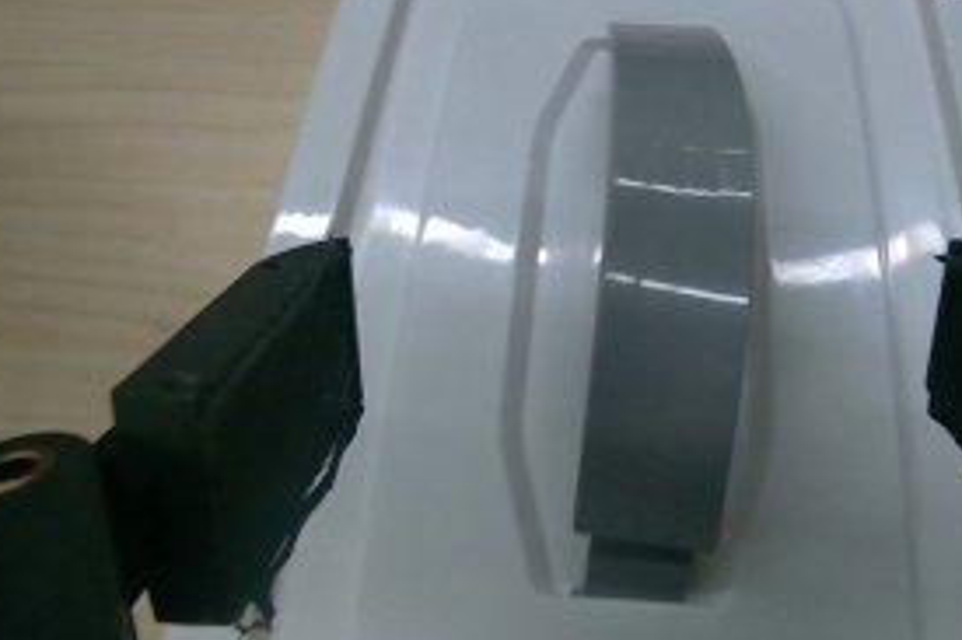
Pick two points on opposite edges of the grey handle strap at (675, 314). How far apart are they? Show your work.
Physical size ≈ 2.4 cm
Endpoints: (594, 308), (751, 321)
Size in pixels = √((751 − 594)² + (321 − 308)²) = 158 px
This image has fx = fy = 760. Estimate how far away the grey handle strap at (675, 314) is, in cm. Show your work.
Depth = focal length × physical size ÷ size in pixels = 760 × 2.4 ÷ 158 = 11.5 cm
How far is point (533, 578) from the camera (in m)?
0.137
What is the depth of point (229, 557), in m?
0.065
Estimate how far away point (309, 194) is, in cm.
17.8
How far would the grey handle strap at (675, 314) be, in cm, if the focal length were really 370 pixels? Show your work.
Depth = focal length × physical size ÷ size in pixels = 370 × 2.4 ÷ 158 = 5.6 cm
